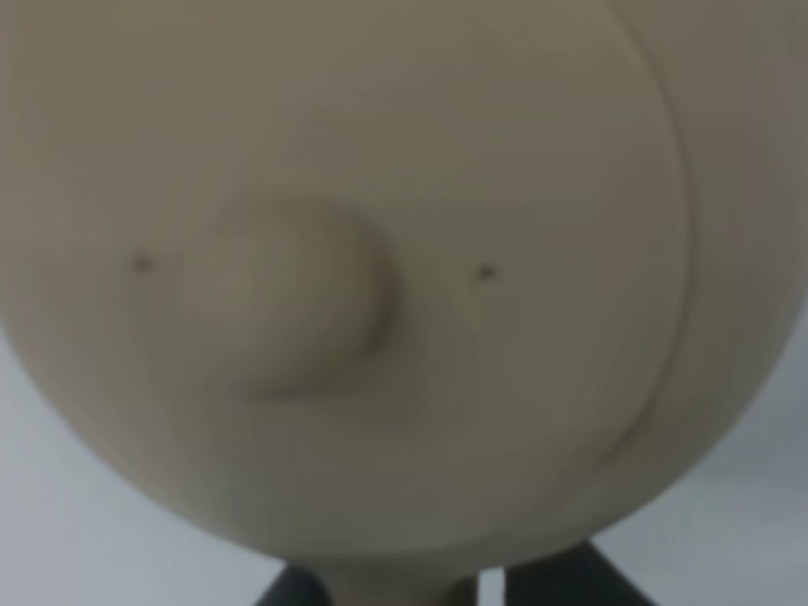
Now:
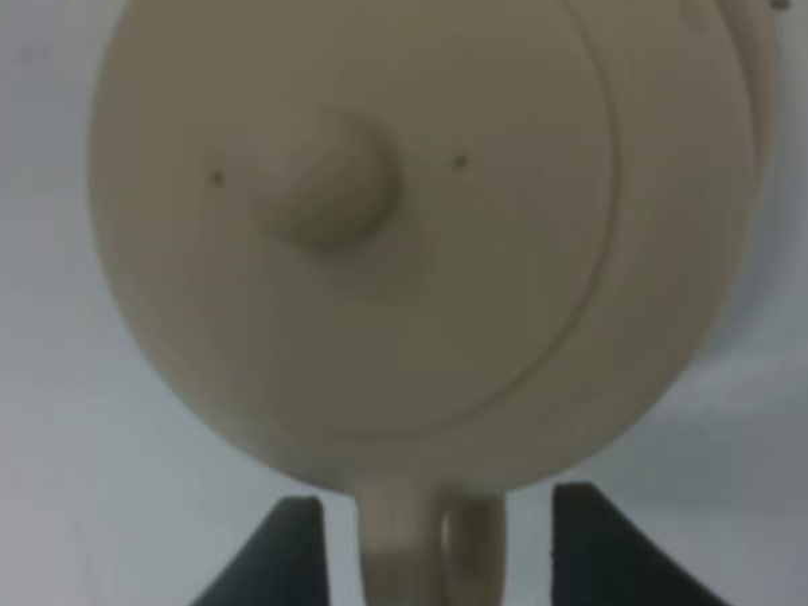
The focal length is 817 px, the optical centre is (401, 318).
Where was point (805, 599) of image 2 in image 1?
[734, 565]
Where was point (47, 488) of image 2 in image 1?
out of view
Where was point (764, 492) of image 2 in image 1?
[707, 470]
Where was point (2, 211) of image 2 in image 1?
out of view
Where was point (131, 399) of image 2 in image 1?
[10, 362]
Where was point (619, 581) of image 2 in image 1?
on the gripper
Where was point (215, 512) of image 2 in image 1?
[120, 479]
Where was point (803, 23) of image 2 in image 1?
out of view
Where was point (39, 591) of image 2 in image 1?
out of view
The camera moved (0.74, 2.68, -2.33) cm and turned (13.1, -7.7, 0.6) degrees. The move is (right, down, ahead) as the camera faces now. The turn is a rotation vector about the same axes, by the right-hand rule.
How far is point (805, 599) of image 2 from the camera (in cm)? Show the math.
Same point in image 1: (734, 565)
Lens distortion: small
Without the rotation = (734, 565) rotated by (-13.1, 7.7, -0.6) degrees = (921, 812)
Shift in y = 812 - 599 = 213 px
Pixels from centre = 812 - 318 = 494 px
Depth = (focal length × move down - pixels from centre × move ahead) / shift = (817 × 2.68 - 494 × (-2.33)) / 213 = (2189.56 - (-1151.02)) / 213 = 3340.58 / 213 = 15.7 cm
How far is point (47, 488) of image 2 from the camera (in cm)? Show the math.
Same point in image 1: out of view, so can't triangulate
Depth ≈ 19.0 cm
